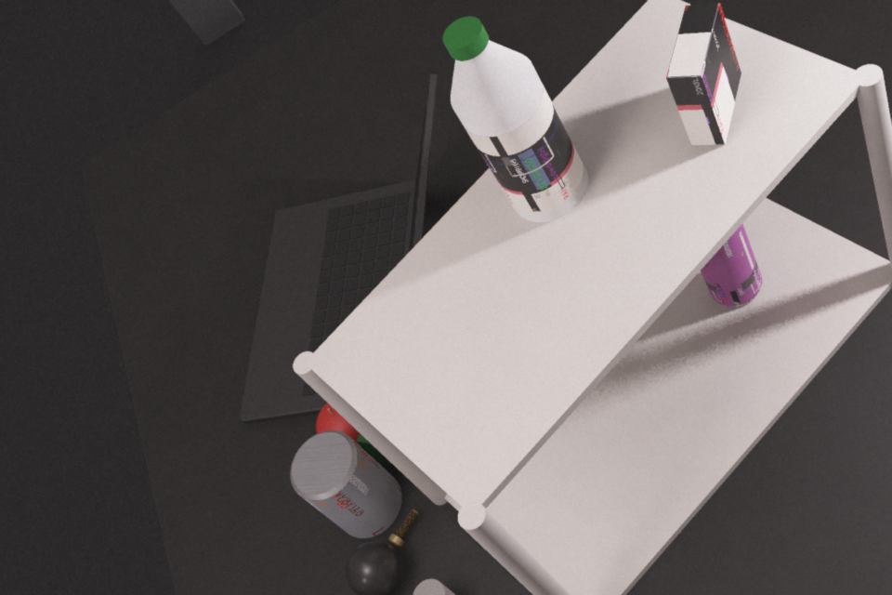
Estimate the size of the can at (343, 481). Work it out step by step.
Physical size: about 12.4 cm
Edges: (301, 447), (393, 521)
Apparent size = sqrt((393 - 301)^2 + (521 - 447)^2) = 118 px
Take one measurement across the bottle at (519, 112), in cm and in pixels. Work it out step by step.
Physical size: about 6.4 cm
Edges: (472, 138), (548, 97)
Apparent size = sqrt((548 - 472)^2 + (138 - 97)^2) = 86 px
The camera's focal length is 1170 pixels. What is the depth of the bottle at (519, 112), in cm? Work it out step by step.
Distance from the camera = focal length * physical size / apparent size = 1170 * 6.4 / 86 = 87.1 cm
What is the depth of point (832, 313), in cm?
111.2
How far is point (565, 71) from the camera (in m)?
1.437
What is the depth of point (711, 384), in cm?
112.4
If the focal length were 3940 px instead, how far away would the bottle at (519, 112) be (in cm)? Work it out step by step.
Distance from the camera = focal length * physical size / apparent size = 3940 * 6.4 / 86 = 293.2 cm
